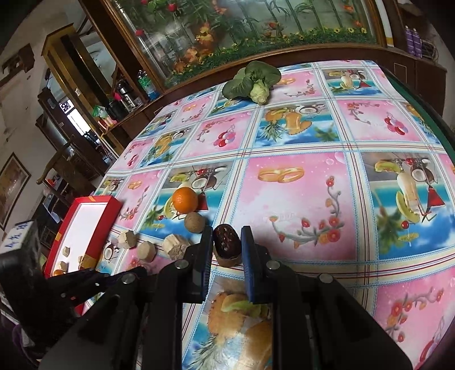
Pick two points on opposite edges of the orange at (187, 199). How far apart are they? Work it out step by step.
Real size ≈ 3.0 cm
Endpoints: (173, 204), (197, 196)
Size in pixels = sqrt((197 - 173)^2 + (204 - 196)^2) = 25 px
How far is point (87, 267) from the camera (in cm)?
20.6
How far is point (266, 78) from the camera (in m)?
0.319
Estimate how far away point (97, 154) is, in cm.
290.6
